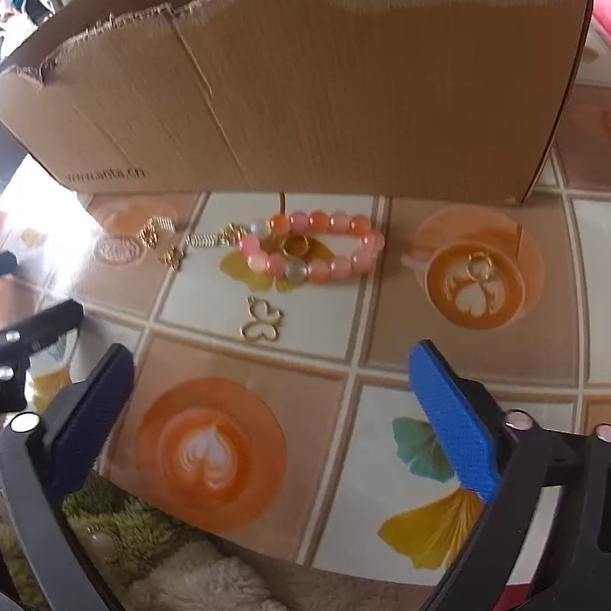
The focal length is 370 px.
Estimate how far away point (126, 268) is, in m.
0.259
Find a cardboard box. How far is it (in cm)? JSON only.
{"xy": [401, 48], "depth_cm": 12.9}
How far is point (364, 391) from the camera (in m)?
0.176
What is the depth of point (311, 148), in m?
0.202
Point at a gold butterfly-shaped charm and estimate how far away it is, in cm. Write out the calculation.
Pixel: (265, 321)
Endpoints: (257, 341), (267, 301)
Apparent size = sqrt((267 - 257)^2 + (341 - 301)^2) = 41 px
Actual size: about 2.4 cm
Depth = focal length * actual size / apparent size = 370 * 2.4 / 41 = 21.7 cm
